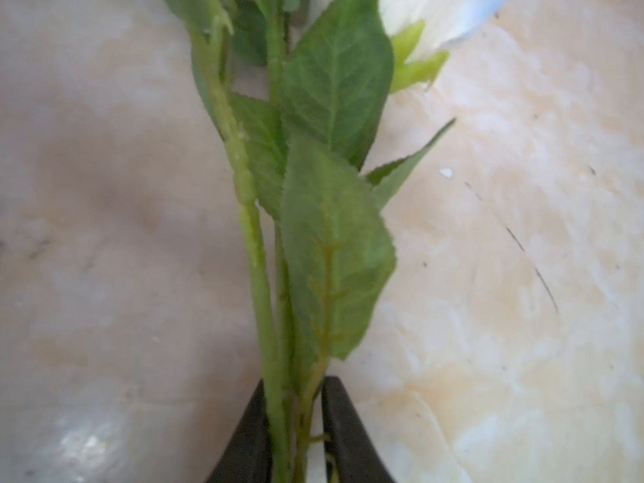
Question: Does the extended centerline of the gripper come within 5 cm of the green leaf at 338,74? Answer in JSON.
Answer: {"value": false}

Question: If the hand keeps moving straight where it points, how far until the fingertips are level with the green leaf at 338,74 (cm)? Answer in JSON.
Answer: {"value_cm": 2.3}

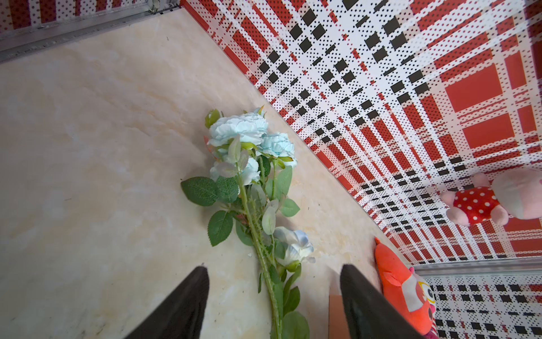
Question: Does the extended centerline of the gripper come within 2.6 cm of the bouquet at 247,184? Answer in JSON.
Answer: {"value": false}

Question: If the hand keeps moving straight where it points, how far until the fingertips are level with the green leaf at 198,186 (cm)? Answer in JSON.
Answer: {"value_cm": 14.5}

